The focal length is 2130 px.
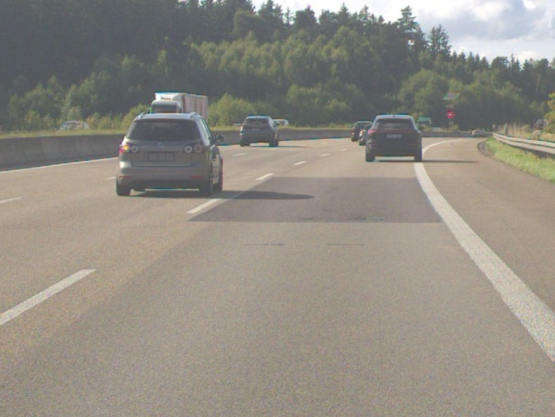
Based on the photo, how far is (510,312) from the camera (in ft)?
54.5

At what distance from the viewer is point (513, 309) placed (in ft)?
53.7

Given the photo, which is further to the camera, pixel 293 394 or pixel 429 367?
pixel 429 367

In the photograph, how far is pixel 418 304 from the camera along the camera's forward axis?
17.3 metres

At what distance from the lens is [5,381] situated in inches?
480

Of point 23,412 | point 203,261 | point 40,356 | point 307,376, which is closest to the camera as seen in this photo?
point 23,412

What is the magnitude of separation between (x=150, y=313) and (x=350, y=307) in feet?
5.43

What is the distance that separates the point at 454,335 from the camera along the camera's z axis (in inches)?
588

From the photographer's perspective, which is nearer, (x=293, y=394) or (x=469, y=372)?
(x=293, y=394)

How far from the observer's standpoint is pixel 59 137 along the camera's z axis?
70384 millimetres

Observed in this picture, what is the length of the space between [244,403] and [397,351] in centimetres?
253

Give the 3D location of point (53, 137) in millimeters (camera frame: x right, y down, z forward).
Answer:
(-7227, -2282, 69241)

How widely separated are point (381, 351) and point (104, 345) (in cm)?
188

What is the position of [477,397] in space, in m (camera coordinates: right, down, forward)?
(1.09, 1.02, 11.60)

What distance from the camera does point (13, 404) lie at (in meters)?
11.3

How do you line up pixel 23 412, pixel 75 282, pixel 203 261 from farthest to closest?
pixel 203 261
pixel 75 282
pixel 23 412

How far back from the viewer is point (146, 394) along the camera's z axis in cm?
1173

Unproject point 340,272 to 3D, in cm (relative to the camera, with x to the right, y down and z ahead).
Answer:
(61, 61, 2047)

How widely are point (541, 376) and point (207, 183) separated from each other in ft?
81.5

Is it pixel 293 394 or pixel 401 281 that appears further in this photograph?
pixel 401 281

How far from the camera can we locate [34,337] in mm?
14705

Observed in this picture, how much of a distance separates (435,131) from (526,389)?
196 feet

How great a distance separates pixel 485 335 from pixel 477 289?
390 cm
